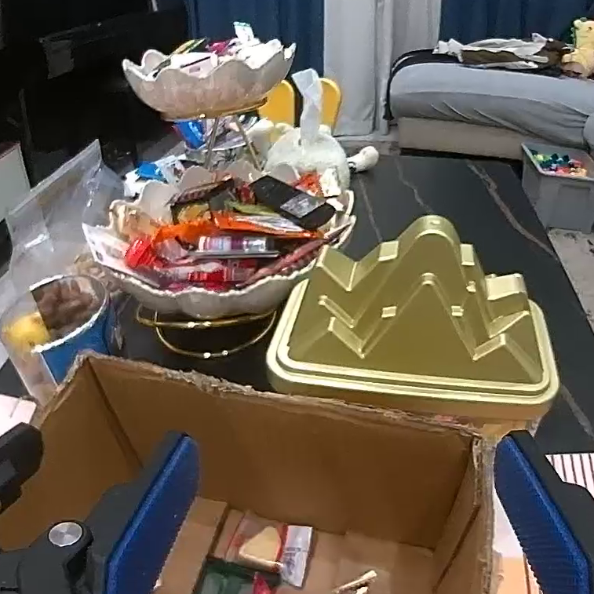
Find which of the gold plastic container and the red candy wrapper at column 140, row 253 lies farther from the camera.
red candy wrapper

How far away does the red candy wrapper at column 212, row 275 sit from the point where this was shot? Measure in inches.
17

